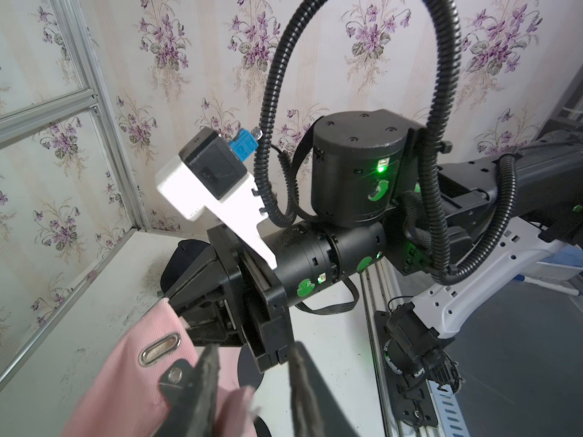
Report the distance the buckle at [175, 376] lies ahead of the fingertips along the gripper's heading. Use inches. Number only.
1.0
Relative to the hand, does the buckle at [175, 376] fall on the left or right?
left
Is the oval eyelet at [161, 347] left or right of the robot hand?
left
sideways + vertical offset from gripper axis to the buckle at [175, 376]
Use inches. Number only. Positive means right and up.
[-1.8, -2.1]
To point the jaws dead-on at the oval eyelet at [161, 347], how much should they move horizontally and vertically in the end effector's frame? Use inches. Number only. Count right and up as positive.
[-2.2, -1.9]
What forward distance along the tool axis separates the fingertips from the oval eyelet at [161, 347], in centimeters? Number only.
3.8
